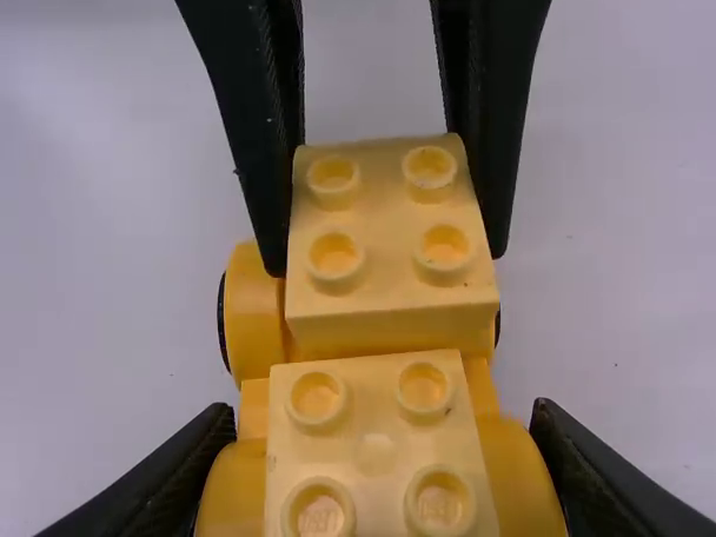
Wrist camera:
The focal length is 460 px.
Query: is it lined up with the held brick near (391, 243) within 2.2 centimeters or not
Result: no
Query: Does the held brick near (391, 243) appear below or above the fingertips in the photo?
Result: above
